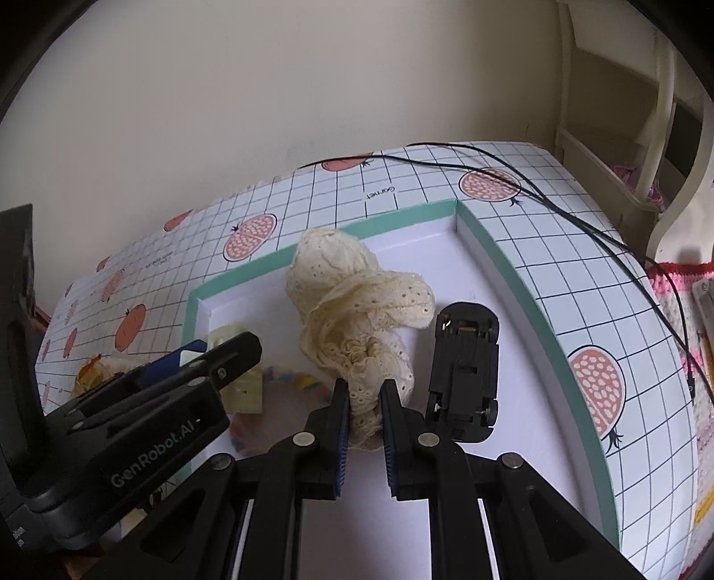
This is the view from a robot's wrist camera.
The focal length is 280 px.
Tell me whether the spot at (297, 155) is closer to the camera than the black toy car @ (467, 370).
No.
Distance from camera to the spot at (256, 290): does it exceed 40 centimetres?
No.
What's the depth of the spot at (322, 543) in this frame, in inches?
Approximately 4 inches.
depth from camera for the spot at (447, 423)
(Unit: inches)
Approximately 4 inches.
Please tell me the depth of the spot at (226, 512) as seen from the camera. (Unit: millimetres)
Approximately 51 millimetres.
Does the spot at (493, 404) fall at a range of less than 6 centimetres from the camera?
No.
